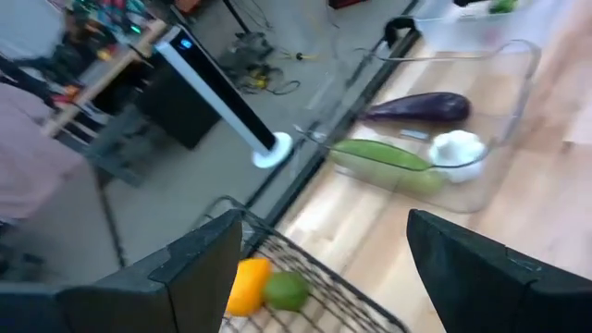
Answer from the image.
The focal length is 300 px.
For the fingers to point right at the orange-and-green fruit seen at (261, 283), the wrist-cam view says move down.
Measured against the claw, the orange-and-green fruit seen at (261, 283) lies left.
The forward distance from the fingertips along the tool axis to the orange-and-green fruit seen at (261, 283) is 20.5cm.
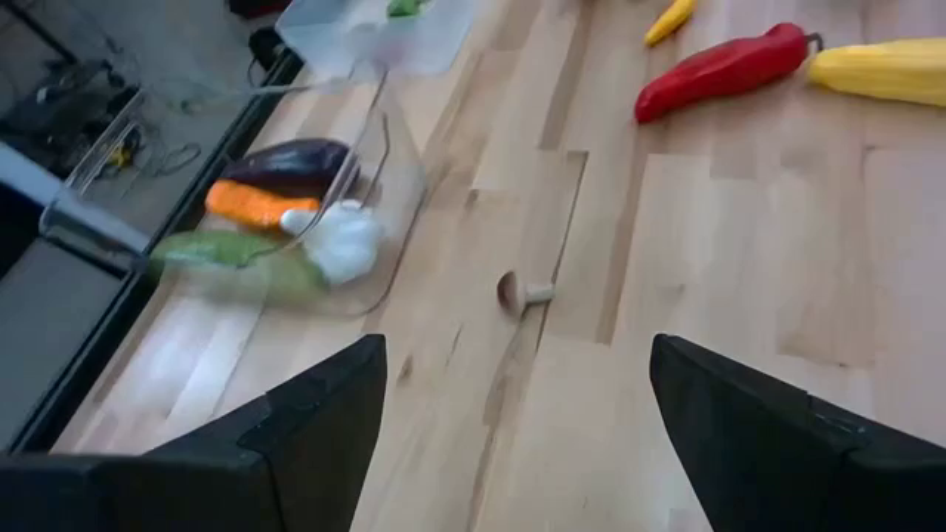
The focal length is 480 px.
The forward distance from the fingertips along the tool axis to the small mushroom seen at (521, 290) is 18.3cm.
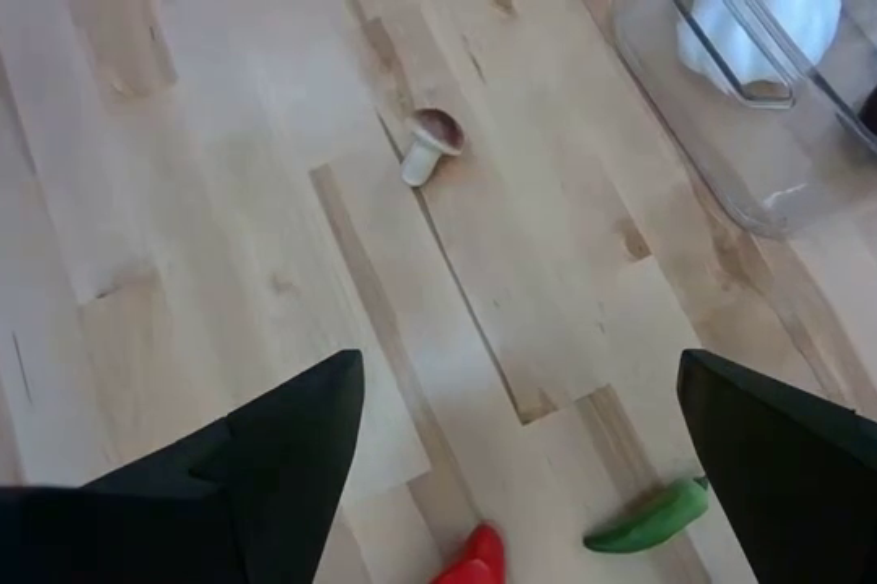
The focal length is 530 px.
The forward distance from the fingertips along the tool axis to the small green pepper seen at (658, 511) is 7.1cm.
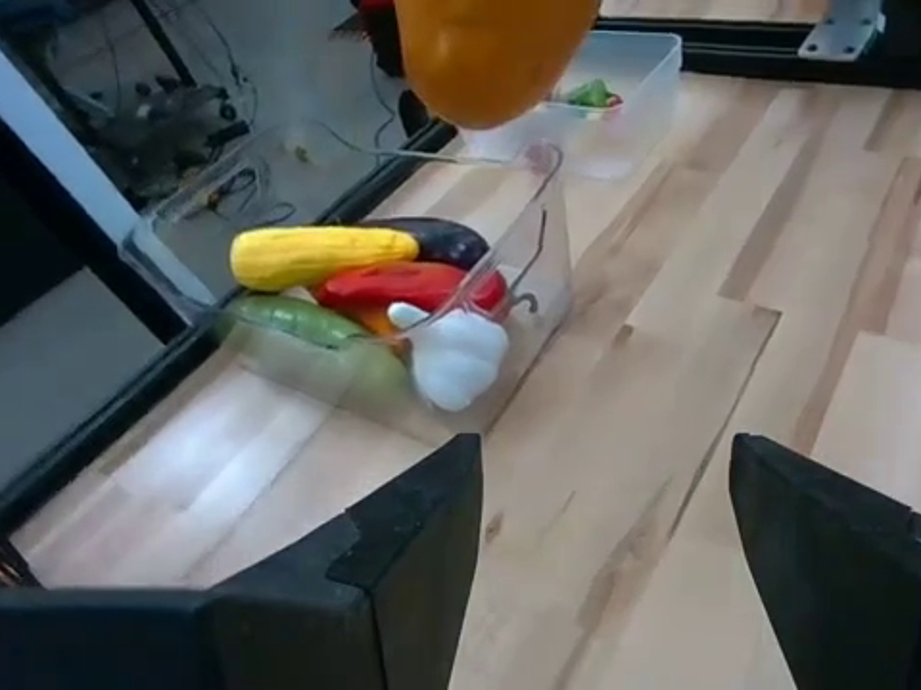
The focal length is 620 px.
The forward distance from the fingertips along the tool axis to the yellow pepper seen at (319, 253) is 30.4cm.
